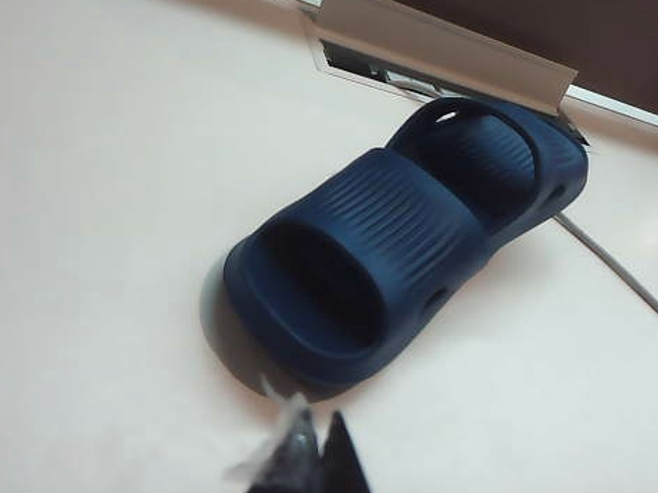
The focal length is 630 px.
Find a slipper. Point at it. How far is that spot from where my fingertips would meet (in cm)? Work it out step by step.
Where the fingertips would meet: pixel (318, 435), depth ≈ 9.5 cm
Slipper: pixel (342, 278), depth ≈ 35.3 cm
Ahead = object depth - fingertip depth = 35.3 - 9.5 = 25.8 cm
Right of the fingertips ≈ -1.2 cm
Down from the fingertips ≈ 1.6 cm
Straight-line distance = √(ahead² + right² + down²) = √(25.8² + (-1.2)² + 1.6²) = 25.9 cm
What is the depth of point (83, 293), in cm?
31.6
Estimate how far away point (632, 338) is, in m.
0.516
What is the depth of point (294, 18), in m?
0.694
